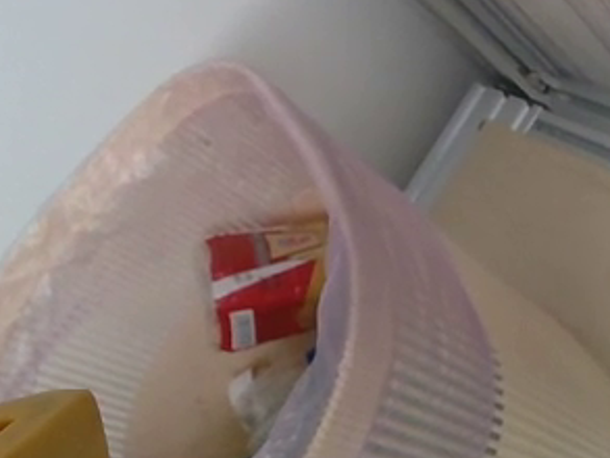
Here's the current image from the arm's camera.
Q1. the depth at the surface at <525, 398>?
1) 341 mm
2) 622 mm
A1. 1) 341 mm

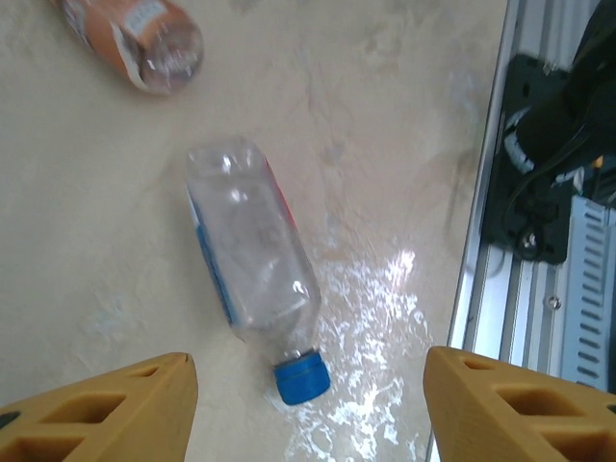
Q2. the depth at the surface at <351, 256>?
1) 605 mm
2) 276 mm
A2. 2) 276 mm

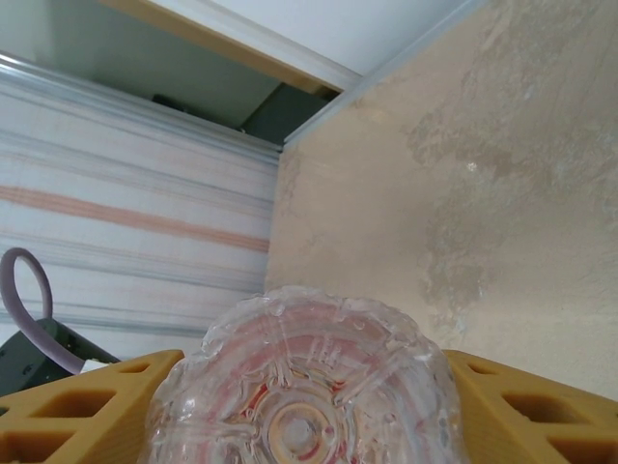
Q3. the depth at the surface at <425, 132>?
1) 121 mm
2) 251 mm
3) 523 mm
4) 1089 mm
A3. 3) 523 mm

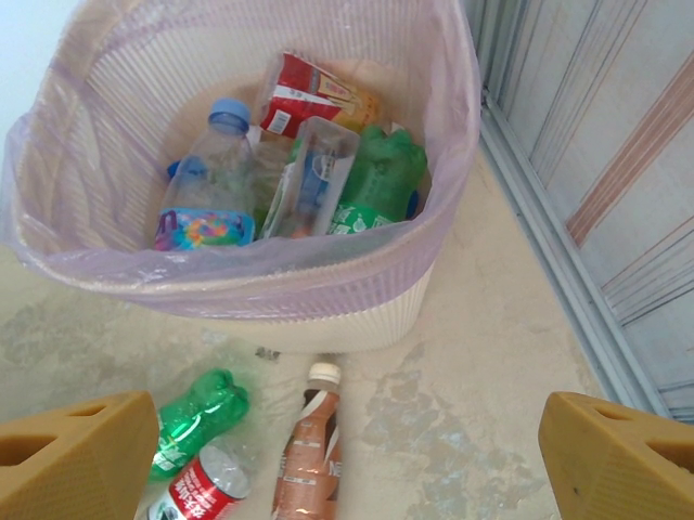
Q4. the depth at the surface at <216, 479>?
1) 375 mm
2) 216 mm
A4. 1) 375 mm

